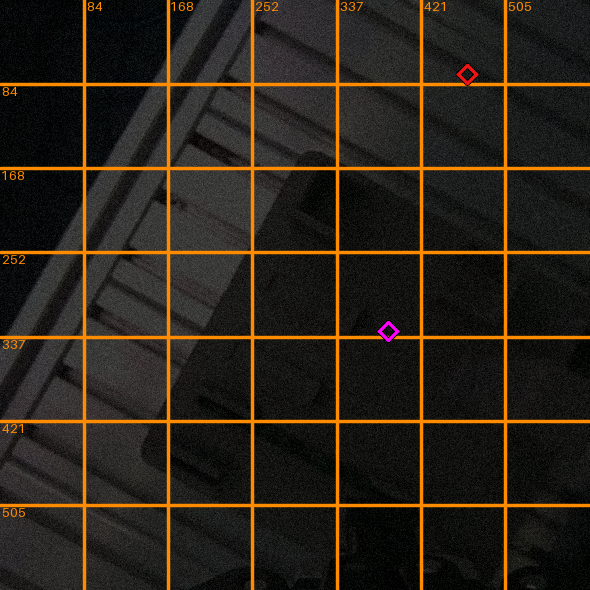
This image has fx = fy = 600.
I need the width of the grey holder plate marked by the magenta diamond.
0.22 m
